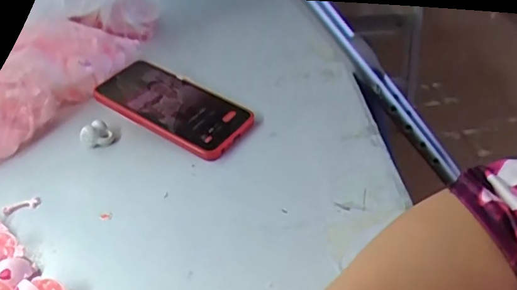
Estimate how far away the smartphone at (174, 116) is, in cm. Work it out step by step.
Opposite edges: (110, 77), (236, 139)
Physical size parallel to the image plane: about 14.6 cm
Size in pixels = sqrt((236 - 110)^2 + (139 - 77)^2) = 140 px
Focal length: about 480 px
Depth = focal length * physical size / size in pixels = 480 * 14.6 / 140 = 50.1 cm
